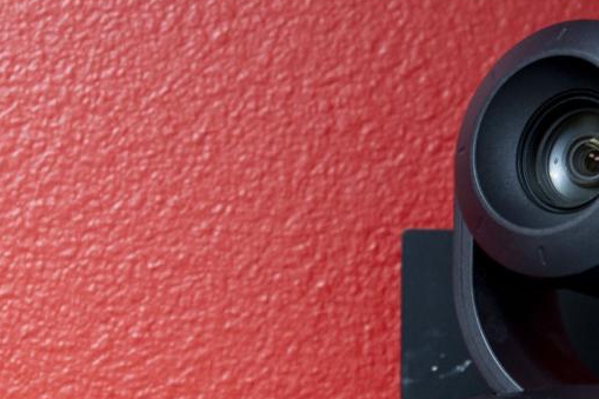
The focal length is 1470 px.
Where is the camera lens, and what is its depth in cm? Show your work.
Position in the image: (570, 151)
Edges: (545, 206), (596, 95)
Size in pixels = √((596 − 545)² + (206 − 95)²) = 122 px
Real size ≈ 4.3 cm
Depth = focal length × real size ÷ size in pixels = 1470 × 4.3 ÷ 122 = 51.8 cm
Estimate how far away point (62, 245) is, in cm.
65.0
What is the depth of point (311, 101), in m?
0.66
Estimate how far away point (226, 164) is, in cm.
65.9
